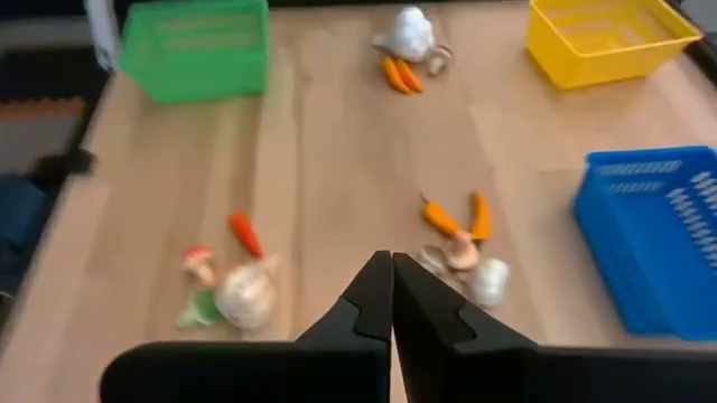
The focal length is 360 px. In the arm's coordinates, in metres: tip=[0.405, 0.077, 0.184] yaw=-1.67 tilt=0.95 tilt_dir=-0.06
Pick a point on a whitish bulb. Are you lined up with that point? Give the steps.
Whitish bulb: at (244, 296)
Going straight down, the gripper lands at: (386, 370)
Offset right in the image ≈ -0.099 m
Offset up in the image ≈ 0.041 m
Image right, in the arm's axes = (cos(yaw), sin(yaw)) = (cos(-1.67), sin(-1.67)) = (-0.099, -0.995)
Image up, in the arm's axes = (-sin(yaw), cos(yaw)) = (0.995, -0.099)
Move = offset right × image right + offset up × image up = -0.099 × (-0.099, -0.995) + 0.041 × (0.995, -0.099) = (0.051, 0.094) m
New position = tip + move = (0.405, 0.077) + (0.051, 0.094) = (0.456, 0.171) m
Length of the move = √(0.051² + 0.094²) = 0.107 m
Lined up (within 0.02 m)? 0.107 ≥ 0.02, so no
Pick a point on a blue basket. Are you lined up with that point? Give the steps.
Blue basket: at (645, 200)
Going straight down, the gripper lands at: (386, 370)
Offset right in the image ≈ 0.250 m
Offset up in the image ≈ 0.147 m
Image right, in the arm's axes = (cos(yaw), sin(yaw)) = (cos(-1.67), sin(-1.67)) = (-0.099, -0.995)
Image up, in the arm's axes = (-sin(yaw), cos(yaw)) = (0.995, -0.099)
Move = offset right × image right + offset up × image up = 0.250 × (-0.099, -0.995) + 0.147 × (0.995, -0.099) = (0.122, -0.263) m
New position = tip + move = (0.405, 0.077) + (0.122, -0.263) = (0.527, -0.186) m
Length of the move = √(0.122² + (-0.263)²) = 0.290 m
Lined up (within 0.02 m)? 0.290 ≥ 0.02, so no
